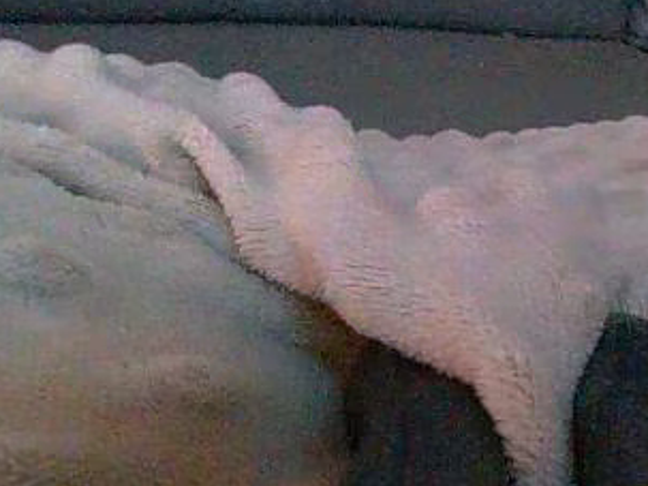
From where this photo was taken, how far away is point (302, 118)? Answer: around 13.4 centimetres
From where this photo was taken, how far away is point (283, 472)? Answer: around 8.4 centimetres
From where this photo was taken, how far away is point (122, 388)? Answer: around 8.2 centimetres
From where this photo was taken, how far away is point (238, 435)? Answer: around 8.3 centimetres
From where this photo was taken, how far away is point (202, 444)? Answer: around 8.2 centimetres
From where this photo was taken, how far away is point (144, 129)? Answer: around 13.2 centimetres
